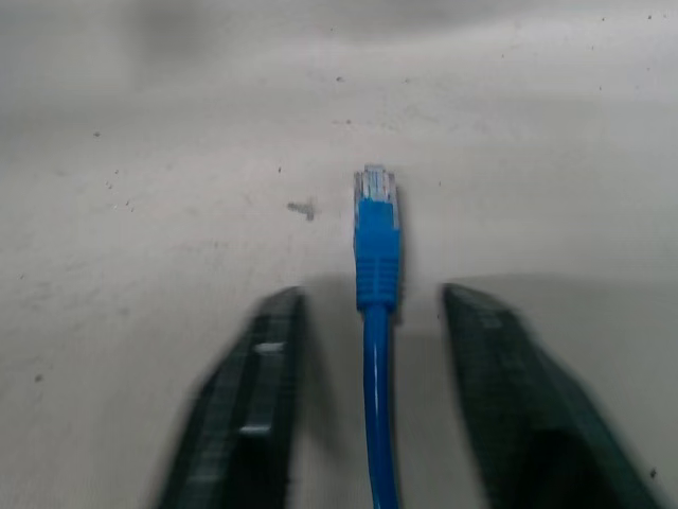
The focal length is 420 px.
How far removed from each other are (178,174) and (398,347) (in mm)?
79

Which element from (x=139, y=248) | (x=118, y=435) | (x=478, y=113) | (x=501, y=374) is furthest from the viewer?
(x=478, y=113)

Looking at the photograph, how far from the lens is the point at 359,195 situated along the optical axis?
0.367ft

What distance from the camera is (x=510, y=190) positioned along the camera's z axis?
0.12m

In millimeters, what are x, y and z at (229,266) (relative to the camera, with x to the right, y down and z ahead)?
(-27, 3, 108)

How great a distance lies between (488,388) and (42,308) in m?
0.10

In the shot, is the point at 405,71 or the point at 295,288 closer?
the point at 295,288

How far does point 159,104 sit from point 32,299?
69 mm

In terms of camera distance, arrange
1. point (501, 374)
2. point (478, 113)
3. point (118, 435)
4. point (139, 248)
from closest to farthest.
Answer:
point (501, 374) < point (118, 435) < point (139, 248) < point (478, 113)

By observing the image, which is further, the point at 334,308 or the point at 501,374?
the point at 334,308

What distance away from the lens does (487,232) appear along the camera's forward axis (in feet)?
0.37

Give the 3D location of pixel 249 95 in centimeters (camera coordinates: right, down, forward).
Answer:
(-2.7, -5.2, 13.6)

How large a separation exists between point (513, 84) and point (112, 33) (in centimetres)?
14.2

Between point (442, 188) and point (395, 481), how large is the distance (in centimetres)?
7.6

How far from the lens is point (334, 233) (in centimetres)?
11.3

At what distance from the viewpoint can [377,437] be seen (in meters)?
0.09

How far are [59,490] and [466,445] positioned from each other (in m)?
0.08

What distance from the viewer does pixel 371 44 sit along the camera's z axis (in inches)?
5.87

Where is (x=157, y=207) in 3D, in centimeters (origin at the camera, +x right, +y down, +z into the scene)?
(-4.9, -1.3, 11.6)

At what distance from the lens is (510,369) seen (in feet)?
0.22

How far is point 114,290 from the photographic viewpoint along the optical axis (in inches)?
4.14

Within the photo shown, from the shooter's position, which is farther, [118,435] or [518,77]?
[518,77]

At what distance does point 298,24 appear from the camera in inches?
6.01
